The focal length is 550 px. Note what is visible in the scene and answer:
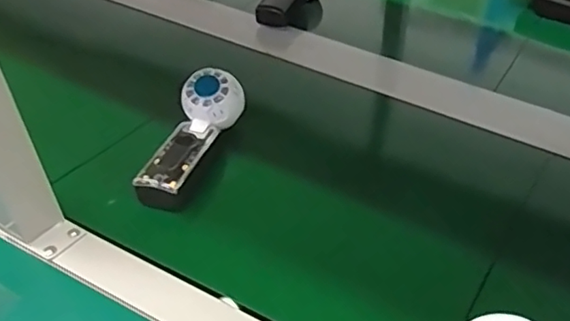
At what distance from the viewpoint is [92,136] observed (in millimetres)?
622

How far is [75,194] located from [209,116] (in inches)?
5.97

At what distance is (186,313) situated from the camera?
447mm

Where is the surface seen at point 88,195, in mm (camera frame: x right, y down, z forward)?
(-187, 36, 559)

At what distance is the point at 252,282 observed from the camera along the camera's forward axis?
53.3 centimetres

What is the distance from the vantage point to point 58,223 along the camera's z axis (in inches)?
20.09

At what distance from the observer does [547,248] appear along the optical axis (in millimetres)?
1238

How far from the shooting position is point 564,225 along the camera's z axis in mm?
1236

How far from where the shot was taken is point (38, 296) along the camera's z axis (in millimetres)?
453

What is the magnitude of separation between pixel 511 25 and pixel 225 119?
25.00 inches

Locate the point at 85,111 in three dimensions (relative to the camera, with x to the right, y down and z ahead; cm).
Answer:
(-21.7, -5.1, 64.8)

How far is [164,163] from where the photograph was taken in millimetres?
545

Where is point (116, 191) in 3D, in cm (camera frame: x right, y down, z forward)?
(-16.2, 3.2, 55.9)

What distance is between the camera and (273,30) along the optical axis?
0.825m
